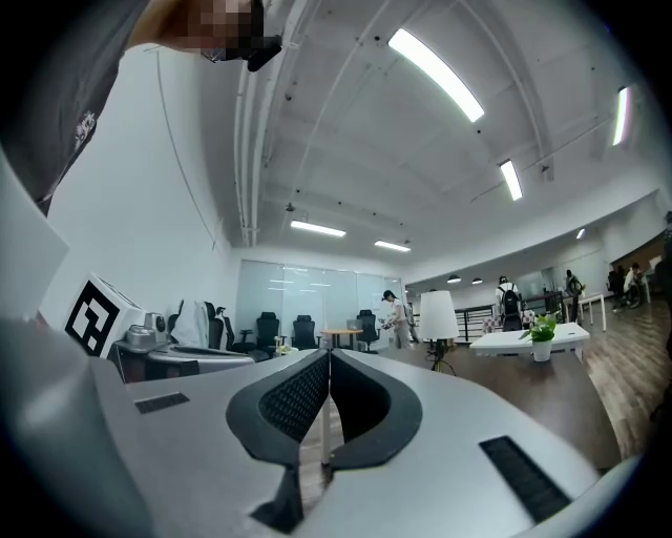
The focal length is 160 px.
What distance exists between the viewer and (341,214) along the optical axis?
157.31 inches

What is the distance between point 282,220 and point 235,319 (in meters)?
2.949

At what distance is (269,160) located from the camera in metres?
2.298

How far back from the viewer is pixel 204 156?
4.225 feet

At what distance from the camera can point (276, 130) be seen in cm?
206.4

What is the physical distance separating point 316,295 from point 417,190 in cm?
378.0

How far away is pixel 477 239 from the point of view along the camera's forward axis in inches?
144.41

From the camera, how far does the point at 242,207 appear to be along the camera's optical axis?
7.886ft

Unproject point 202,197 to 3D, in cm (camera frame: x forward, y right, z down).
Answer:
(155.5, -167.9, -89.7)

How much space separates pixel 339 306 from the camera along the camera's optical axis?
451.3 cm

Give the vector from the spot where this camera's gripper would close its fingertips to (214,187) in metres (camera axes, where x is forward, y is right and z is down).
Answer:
(1.756, -1.771, -1.243)

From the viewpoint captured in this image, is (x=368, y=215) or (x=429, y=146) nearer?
(x=429, y=146)

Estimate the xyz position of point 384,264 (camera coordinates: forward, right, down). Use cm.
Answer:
(572.1, 185.4, -13.3)

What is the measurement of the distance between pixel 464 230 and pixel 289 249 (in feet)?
17.436

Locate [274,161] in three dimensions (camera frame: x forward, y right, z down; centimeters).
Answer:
(266.0, -118.5, -209.6)

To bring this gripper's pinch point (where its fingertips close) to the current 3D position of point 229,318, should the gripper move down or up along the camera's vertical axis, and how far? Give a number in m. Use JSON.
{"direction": "down", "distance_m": 1.109}

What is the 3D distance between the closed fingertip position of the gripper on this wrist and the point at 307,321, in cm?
404.0

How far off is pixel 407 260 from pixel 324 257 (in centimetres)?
332.5

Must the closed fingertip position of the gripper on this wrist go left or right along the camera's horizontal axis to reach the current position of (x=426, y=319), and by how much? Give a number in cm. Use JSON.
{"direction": "right", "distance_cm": 37.0}

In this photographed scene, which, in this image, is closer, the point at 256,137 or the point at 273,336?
the point at 256,137

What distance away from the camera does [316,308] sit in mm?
4215

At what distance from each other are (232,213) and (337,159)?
2.585m

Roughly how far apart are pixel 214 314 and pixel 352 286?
3.933m

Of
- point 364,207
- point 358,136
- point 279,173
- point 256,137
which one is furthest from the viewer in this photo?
point 364,207

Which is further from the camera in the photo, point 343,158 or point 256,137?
point 343,158

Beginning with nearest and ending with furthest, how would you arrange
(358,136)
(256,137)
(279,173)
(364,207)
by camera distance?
1. (256,137)
2. (358,136)
3. (279,173)
4. (364,207)

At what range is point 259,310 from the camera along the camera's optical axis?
3.589 m
